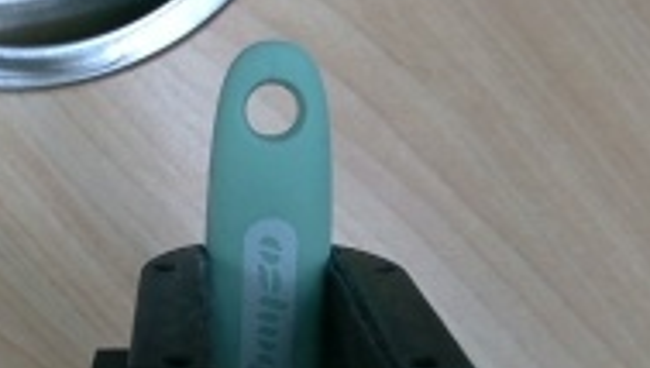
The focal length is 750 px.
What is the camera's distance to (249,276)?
0.313ft

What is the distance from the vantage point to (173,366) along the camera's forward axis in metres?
0.073

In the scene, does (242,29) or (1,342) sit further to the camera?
(242,29)

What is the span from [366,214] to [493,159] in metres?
0.036

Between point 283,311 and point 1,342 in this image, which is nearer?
point 283,311

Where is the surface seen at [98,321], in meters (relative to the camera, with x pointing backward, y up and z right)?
(-0.173, -0.033, -0.055)

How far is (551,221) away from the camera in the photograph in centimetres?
20.4

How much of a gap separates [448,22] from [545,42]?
0.026 meters

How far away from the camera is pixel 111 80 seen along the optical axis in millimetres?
182

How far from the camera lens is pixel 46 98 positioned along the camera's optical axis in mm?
177

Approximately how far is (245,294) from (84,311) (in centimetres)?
9.1

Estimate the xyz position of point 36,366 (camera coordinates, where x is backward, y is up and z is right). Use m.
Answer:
(-0.167, -0.043, -0.069)

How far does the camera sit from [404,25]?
0.663 ft

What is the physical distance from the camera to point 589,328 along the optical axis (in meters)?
0.202

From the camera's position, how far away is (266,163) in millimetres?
94

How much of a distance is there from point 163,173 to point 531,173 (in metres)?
0.094

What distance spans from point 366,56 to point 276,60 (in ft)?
0.358

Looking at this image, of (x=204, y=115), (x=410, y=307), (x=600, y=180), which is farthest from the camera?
(x=600, y=180)

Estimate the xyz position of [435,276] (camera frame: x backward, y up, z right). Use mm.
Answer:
(-194, -24, 27)

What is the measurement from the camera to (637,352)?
0.204 metres

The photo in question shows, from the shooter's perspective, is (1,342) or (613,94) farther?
(613,94)

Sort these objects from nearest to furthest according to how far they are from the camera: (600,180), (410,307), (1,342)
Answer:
(410,307), (1,342), (600,180)

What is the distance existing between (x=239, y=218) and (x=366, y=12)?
0.387ft
